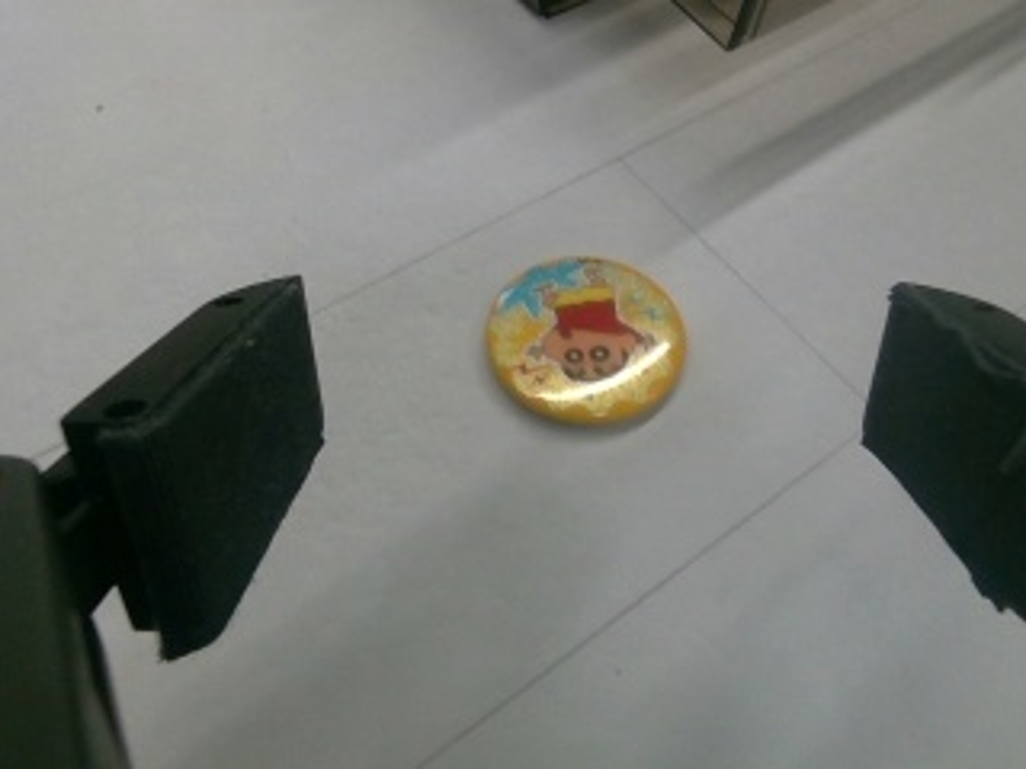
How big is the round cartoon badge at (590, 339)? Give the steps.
Real span ≈ 4.3 cm
Edges: (488, 339), (684, 339)
Apparent span = 684 − 488 = 196 px
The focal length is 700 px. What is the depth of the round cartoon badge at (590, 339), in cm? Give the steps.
Distance from the camera = focal length × real span / apparent span = 700 × 4.3 / 196 = 15.4 cm
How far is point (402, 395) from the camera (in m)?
0.150
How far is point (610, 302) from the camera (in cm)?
15.6
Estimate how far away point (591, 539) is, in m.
0.136
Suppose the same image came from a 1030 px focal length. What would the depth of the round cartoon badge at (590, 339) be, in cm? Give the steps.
Distance from the camera = focal length × real span / apparent span = 1030 × 4.3 / 196 = 22.6 cm
